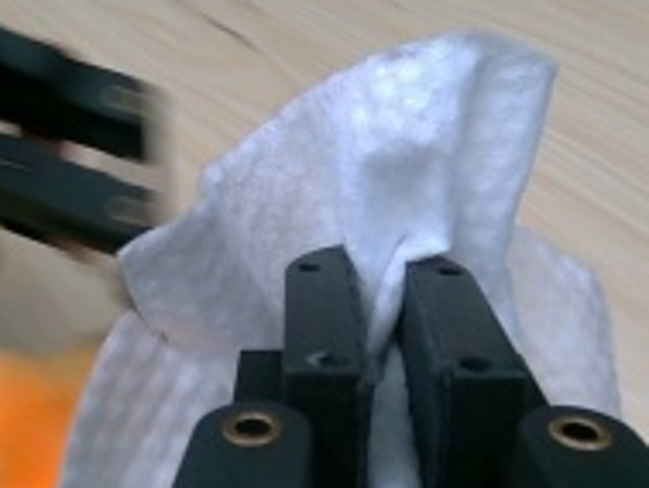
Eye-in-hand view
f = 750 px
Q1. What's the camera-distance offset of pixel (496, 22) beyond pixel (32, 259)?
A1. approximately 9.2 cm

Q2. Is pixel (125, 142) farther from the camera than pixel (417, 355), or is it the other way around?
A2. pixel (125, 142)

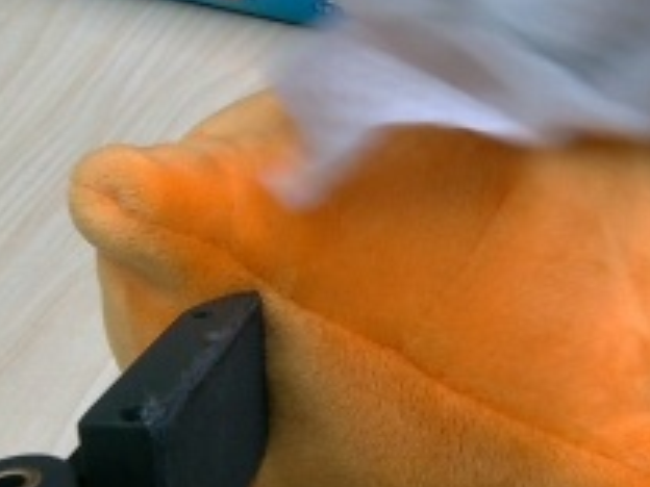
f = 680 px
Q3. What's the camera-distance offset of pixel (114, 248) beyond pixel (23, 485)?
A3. approximately 2.9 cm

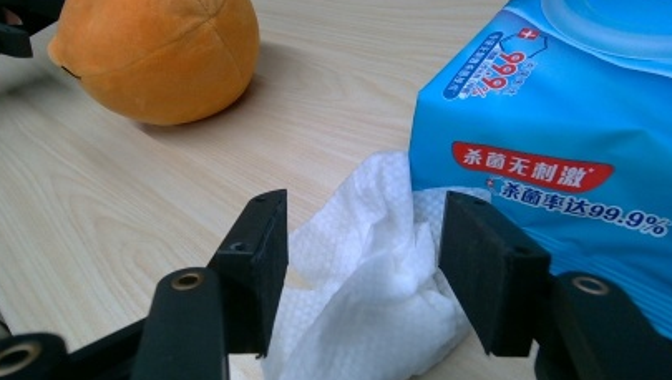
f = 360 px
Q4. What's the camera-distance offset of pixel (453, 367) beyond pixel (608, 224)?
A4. approximately 2.2 cm

